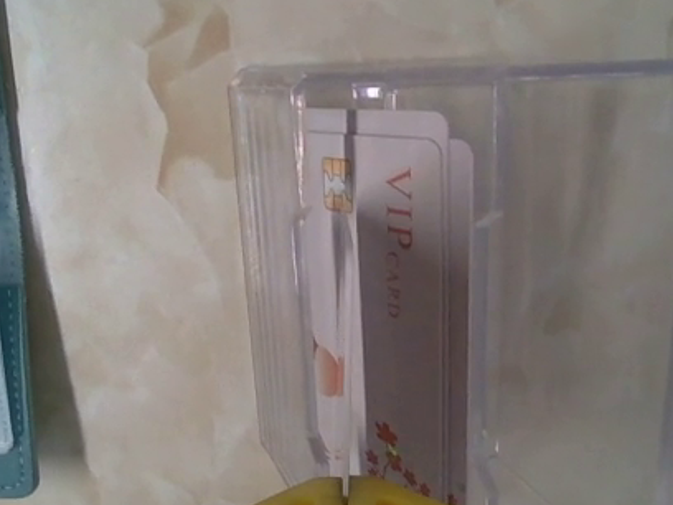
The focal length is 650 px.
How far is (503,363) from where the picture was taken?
18.1 cm

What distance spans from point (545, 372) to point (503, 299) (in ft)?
0.084

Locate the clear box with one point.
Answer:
(592, 324)

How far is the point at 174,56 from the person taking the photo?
0.157m

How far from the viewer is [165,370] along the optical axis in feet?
0.588

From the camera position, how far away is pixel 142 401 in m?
0.182

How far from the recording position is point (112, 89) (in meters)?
0.159

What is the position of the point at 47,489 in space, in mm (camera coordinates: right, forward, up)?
(-85, 189, -70)

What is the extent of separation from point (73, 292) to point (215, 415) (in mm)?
51

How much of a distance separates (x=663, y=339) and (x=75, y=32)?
0.570 ft

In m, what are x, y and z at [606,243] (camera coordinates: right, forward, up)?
(0.072, 0.172, 0.002)

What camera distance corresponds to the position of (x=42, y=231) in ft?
0.551

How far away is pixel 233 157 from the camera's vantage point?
16.4 cm

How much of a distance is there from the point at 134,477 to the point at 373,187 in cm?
12.7

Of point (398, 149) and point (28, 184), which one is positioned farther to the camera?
point (28, 184)

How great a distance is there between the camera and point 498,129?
0.161 metres

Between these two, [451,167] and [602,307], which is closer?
[451,167]

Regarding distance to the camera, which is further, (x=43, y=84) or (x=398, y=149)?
(x=43, y=84)

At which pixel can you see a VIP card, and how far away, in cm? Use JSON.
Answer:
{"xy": [413, 324], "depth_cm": 11.0}
